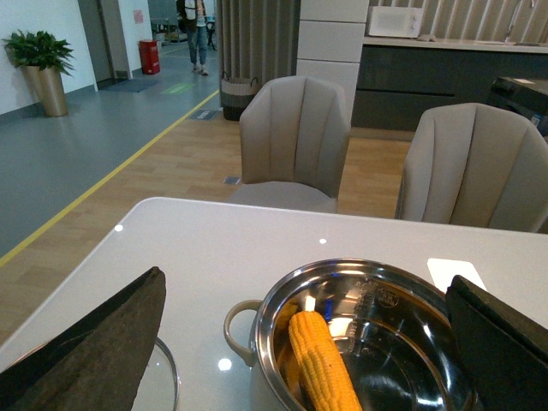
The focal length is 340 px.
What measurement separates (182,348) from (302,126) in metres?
1.035

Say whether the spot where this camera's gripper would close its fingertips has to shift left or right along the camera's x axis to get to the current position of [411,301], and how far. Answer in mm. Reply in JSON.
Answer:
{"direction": "right", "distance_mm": 155}

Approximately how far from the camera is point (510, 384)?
0.251 ft

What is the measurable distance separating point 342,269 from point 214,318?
23.0 centimetres

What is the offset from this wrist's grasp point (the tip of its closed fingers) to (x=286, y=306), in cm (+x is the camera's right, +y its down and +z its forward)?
(0.6, 9.0, 29.5)

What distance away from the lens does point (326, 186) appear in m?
1.426

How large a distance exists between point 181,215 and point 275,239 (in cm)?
23.8

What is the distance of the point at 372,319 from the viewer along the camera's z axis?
43.8cm

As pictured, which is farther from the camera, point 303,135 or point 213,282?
point 303,135

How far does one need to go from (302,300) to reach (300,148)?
104.5 cm

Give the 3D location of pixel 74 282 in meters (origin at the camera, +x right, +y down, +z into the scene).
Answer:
(-0.353, 0.127, 0.603)

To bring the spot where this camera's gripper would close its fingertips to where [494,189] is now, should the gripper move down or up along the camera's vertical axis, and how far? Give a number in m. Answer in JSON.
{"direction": "up", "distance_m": 0.087}

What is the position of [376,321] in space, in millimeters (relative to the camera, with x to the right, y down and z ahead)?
(131, 142, 436)

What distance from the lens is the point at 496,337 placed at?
3.14 inches

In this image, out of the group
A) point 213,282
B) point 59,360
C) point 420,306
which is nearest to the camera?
point 59,360

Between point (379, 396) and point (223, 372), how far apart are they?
20.0 centimetres

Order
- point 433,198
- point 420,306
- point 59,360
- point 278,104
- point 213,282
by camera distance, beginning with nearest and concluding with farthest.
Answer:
point 59,360, point 420,306, point 213,282, point 433,198, point 278,104

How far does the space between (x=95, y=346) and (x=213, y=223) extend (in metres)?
0.717

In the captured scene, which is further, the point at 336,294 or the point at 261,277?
the point at 261,277

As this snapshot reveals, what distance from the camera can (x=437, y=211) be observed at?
111.6 cm

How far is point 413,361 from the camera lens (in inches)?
16.11

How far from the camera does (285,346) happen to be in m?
0.399

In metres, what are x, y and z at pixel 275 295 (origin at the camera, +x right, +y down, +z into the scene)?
(0.002, 0.098, 0.394)

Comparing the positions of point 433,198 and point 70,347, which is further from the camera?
point 433,198

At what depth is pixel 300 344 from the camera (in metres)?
0.382

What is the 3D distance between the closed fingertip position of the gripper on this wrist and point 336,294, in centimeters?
34.7

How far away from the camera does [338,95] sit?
1.247 meters
